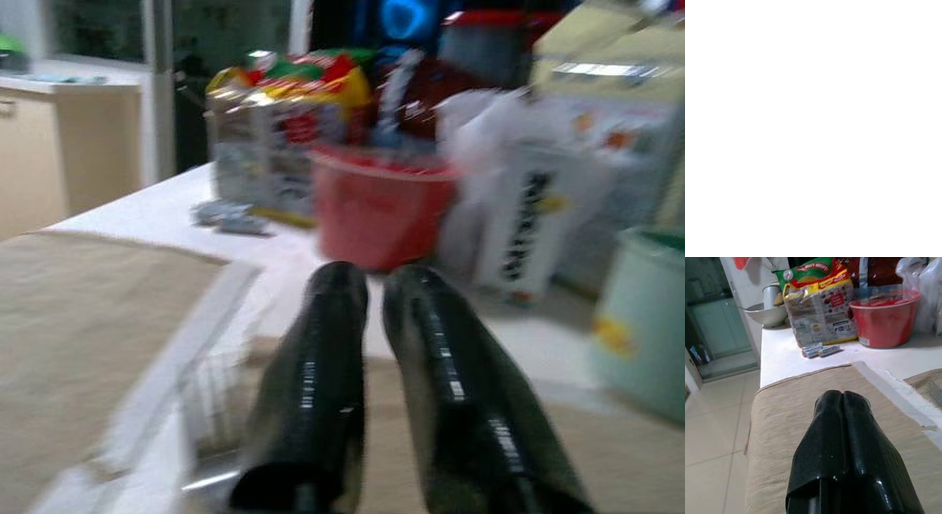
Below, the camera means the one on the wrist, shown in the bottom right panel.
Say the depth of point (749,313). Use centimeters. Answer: 67.5 centimeters
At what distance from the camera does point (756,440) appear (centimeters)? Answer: 26.1 centimeters
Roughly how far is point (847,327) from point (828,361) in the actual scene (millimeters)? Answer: 105 millimeters
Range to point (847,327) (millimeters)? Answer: 474 millimeters
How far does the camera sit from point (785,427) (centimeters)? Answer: 26.9 centimeters
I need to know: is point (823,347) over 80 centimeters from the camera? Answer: nope
